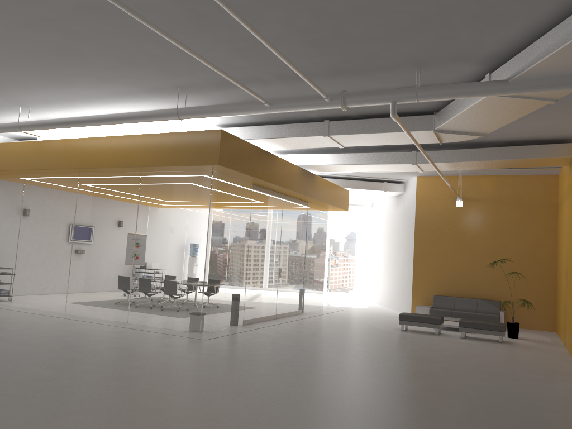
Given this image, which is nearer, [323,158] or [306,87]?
[306,87]

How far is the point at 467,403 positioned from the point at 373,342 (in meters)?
4.20

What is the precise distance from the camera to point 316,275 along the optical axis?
50.8ft

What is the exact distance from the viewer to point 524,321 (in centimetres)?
1430

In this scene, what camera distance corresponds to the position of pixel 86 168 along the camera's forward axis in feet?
36.0

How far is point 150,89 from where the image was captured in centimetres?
903

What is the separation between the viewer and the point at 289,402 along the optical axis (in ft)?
18.3

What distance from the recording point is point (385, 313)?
16.1 metres

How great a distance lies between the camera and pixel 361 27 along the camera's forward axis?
6.11 metres

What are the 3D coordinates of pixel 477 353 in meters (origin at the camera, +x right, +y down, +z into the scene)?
(3.72, 2.70, 9.62)

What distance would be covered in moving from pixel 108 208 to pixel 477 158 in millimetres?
8414

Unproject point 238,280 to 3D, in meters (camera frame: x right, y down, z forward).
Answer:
(-1.06, 1.49, 11.17)

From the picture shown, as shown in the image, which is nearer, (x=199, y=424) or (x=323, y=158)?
(x=199, y=424)

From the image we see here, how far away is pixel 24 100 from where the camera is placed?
10261mm

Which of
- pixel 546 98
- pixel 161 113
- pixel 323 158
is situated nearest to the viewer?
pixel 546 98

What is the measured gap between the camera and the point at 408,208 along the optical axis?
16638mm

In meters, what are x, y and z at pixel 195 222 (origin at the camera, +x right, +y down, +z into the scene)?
(-1.86, 0.17, 10.17)

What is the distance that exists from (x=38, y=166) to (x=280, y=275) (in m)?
6.45

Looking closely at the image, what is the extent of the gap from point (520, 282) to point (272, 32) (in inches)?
454

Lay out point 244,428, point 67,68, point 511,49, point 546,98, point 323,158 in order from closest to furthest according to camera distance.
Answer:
1. point 244,428
2. point 511,49
3. point 546,98
4. point 67,68
5. point 323,158

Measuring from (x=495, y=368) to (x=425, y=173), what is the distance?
27.1 ft

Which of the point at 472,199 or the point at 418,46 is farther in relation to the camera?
the point at 472,199

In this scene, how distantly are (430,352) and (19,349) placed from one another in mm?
7040
